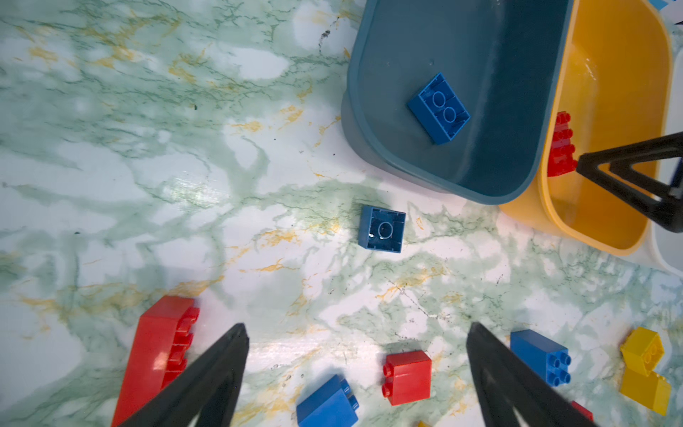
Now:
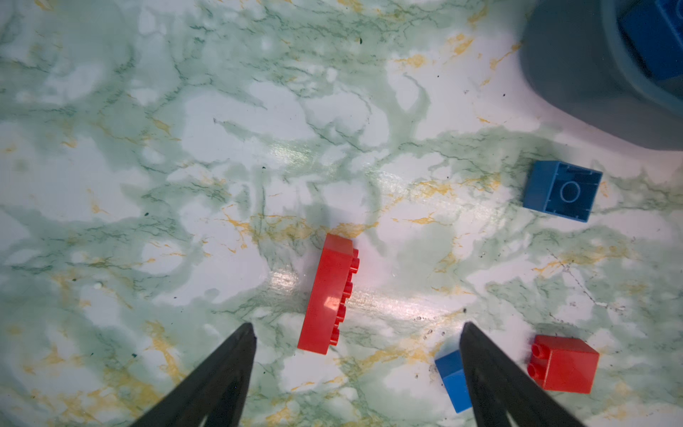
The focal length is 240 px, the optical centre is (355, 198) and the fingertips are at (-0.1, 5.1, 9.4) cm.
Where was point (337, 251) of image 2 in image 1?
[157, 315]
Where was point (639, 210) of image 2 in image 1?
[446, 237]
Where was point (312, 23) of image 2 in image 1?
[140, 89]
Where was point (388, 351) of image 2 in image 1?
[245, 410]
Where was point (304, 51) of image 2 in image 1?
[130, 113]
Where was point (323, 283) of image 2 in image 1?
[141, 355]
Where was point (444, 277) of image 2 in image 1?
[297, 319]
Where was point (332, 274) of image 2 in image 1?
[152, 343]
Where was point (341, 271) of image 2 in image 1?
[164, 337]
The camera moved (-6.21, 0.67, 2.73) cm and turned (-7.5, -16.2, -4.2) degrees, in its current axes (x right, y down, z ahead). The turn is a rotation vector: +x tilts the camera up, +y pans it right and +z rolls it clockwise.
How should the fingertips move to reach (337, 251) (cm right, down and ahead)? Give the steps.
Match in image 1: (157, 315)
Lens distortion: small
With the camera's turn undone = (157, 315) rotated by (7.5, 16.2, 4.2) degrees = (252, 254)
Disparity in x = 252 - 337 = -85 px
Pixels from centre = 252 - 355 = -103 px
Depth = (focal length × move right - pixels from centre × move ahead) / disparity = (240 × (-6.21) - (-103) × 2.73) / (-85) = (-1490.4 - (-281.19)) / (-85) = -1209.21 / (-85) = 14.2 cm
Right of the camera ≈ -1.1 cm
Down from the camera ≈ 2.9 cm
From the fingertips = (right, down, depth) - fingertips = (-1.1, 2.9, 14.2) - (-0.1, 5.1, 9.4) = (-1.0, -2.2, 4.8) cm
Would the fingertips close on that exact spot? no
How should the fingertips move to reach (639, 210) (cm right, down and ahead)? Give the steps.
Match in image 1: (446, 237)
Lens distortion: small
With the camera's turn undone = (446, 237) rotated by (7.5, 16.2, 4.2) degrees = (531, 219)
Disparity in x = 531 - 639 = -108 px
Pixels from centre = 531 - 355 = 176 px
Depth = (focal length × move right - pixels from centre × move ahead) / disparity = (240 × (-6.21) - 176 × 2.73) / (-108) = (-1490.4 - 480.48) / (-108) = -1970.88 / (-108) = 18.2 cm
Right of the camera = (x - centre x) × depth / focal length = (639 - 355) × 18.2 / 240 = 21.5 cm
Down from the camera = (y - centre y) × depth / focal length = (210 - 198) × 18.2 / 240 = 0.9 cm
From the fingertips = (right, down, depth) - fingertips = (21.5, 0.9, 18.2) - (-0.1, 5.1, 9.4) = (21.6, -4.2, 8.8) cm
Would the fingertips close on that exact spot? no
